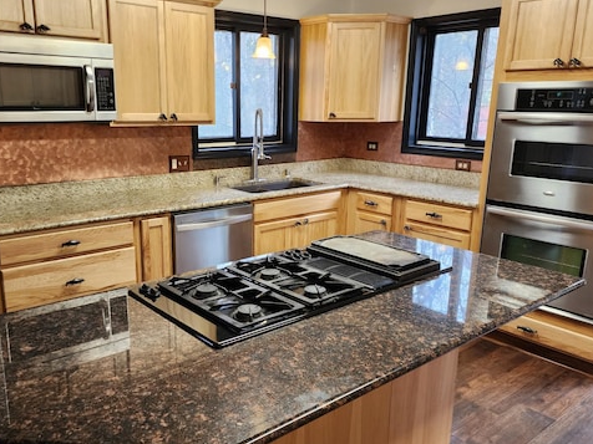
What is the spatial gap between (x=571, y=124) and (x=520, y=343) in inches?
56.8

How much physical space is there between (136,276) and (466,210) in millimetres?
2215

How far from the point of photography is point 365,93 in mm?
4288

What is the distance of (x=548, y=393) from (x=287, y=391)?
244 cm

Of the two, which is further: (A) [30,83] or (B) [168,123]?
(B) [168,123]

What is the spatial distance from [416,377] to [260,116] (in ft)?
8.79

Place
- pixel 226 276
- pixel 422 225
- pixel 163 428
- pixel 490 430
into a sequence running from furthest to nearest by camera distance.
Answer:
pixel 422 225 > pixel 490 430 > pixel 226 276 > pixel 163 428

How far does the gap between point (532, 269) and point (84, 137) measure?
2.73 meters

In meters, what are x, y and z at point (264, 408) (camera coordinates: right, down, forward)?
(-0.06, 0.38, 1.03)

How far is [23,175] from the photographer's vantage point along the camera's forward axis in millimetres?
3077

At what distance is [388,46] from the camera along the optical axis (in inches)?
167

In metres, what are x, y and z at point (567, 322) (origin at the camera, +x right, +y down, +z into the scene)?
(1.64, 0.62, 3.22)

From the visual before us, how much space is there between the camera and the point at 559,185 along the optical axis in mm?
3098

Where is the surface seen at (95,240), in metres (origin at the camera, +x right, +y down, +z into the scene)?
(-1.13, 0.10, 2.81)

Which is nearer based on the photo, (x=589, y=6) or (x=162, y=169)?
(x=589, y=6)

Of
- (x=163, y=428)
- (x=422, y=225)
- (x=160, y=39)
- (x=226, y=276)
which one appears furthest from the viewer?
(x=422, y=225)

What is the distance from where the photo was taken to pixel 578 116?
9.71 ft

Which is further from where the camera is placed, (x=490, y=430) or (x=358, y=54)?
(x=358, y=54)

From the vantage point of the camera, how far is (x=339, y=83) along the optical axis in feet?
14.1

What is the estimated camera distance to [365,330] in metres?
1.42

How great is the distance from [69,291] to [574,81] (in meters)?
3.02

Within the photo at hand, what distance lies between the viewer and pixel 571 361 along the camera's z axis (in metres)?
3.27

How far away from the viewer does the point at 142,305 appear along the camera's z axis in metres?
1.55
